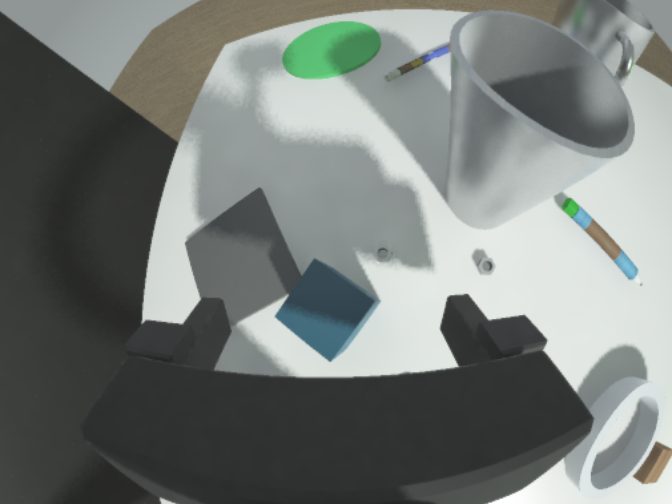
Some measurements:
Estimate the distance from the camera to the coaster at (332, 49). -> 8 in.
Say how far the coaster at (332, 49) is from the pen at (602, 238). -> 11 in.
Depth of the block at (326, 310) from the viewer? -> 5 in.
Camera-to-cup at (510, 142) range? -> 2 in.
